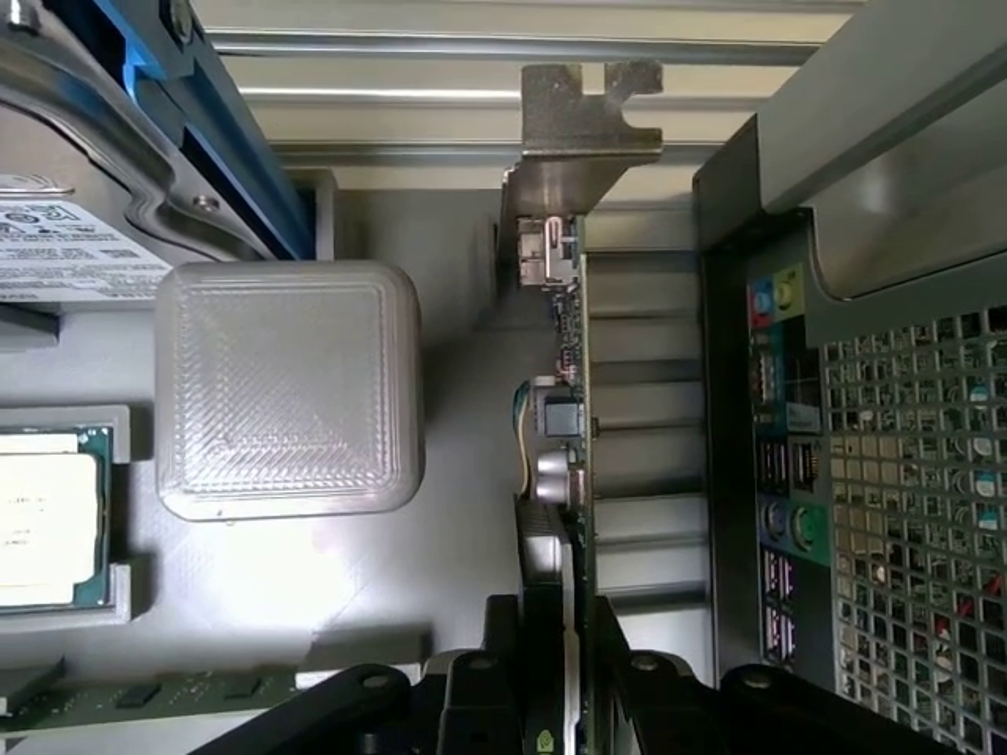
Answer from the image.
**Question:** Measure the width of the square translucent plastic cover from the image. [centimeters]
**Answer:** 2.7 cm

